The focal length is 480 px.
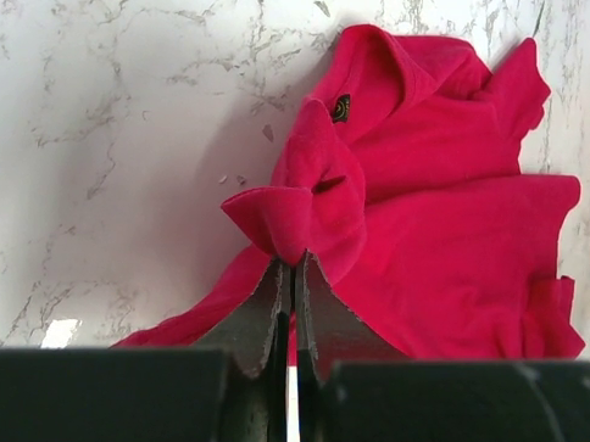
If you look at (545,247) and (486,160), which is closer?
(486,160)

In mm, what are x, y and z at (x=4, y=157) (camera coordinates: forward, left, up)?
(201, 123, 27)

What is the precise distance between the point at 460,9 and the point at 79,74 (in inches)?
12.39

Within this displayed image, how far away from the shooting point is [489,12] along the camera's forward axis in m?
0.420

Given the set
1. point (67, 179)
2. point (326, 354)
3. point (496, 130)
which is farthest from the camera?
point (496, 130)

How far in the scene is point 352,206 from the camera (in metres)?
0.246

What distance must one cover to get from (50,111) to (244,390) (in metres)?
0.206

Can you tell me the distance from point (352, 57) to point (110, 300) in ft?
0.675

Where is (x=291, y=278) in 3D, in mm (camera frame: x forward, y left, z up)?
(126, 1, -15)

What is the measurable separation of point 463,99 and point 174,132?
0.846ft

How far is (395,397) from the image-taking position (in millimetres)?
32

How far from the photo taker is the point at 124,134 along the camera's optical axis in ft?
0.760

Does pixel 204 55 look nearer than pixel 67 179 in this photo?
No

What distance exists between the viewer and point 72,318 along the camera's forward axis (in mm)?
227

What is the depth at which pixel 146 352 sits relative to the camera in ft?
0.115

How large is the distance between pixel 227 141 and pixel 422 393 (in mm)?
246

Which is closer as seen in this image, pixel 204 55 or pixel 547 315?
pixel 204 55

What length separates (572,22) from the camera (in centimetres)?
52.9

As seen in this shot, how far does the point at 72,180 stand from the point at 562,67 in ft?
1.735

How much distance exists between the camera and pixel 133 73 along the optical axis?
23.0 centimetres

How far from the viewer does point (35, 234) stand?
0.212 metres

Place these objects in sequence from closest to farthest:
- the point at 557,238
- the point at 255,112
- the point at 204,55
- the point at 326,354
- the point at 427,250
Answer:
1. the point at 326,354
2. the point at 204,55
3. the point at 255,112
4. the point at 427,250
5. the point at 557,238

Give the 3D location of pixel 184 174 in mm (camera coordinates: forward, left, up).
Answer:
(254, 59, 25)
